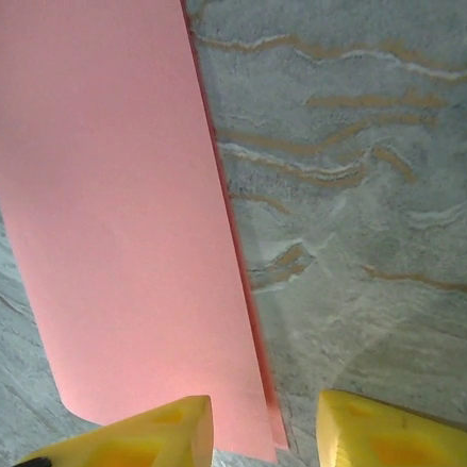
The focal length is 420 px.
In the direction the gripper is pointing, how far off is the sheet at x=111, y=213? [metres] roughly 0.039 m
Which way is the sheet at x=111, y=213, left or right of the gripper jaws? left
